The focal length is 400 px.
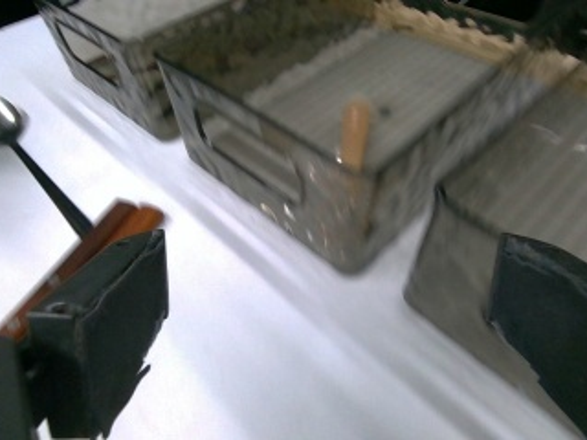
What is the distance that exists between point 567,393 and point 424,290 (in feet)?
0.343

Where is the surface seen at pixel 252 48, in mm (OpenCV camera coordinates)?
(-29, -119, 276)

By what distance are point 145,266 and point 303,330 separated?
12.6cm

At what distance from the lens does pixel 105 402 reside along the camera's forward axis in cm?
6.5

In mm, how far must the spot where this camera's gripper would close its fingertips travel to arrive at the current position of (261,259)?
111

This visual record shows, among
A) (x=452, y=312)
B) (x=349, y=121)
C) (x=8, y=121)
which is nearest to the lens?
(x=452, y=312)

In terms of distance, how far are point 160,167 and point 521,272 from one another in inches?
9.41

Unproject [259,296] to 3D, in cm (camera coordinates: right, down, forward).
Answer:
(-1.8, 3.9, 20.6)

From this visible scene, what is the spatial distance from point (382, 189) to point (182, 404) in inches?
5.04

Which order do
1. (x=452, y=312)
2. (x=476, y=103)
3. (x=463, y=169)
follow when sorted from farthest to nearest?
(x=476, y=103), (x=452, y=312), (x=463, y=169)

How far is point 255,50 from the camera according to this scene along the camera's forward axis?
0.278 meters

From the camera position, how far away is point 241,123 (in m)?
0.191

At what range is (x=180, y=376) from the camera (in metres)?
0.182

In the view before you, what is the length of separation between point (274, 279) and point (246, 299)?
1.8 cm

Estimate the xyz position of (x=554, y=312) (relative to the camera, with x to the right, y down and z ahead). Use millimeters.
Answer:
(50, 18, 76)

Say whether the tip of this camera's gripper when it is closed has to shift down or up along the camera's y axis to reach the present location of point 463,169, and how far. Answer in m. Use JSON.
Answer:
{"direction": "up", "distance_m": 0.027}

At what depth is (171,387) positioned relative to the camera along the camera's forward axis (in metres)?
0.179

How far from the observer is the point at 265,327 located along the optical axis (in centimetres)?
19.5

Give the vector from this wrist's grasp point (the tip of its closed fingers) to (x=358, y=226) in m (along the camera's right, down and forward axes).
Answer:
(0.022, -0.006, 0.068)

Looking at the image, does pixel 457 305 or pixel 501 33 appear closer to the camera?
pixel 457 305

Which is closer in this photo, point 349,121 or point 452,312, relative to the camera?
point 452,312

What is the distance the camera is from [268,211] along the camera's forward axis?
22.8 cm

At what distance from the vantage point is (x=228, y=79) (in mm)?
275

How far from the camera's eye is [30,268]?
225mm

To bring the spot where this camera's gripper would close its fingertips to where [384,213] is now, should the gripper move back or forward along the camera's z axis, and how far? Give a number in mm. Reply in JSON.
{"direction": "forward", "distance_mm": 74}

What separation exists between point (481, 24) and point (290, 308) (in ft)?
0.956
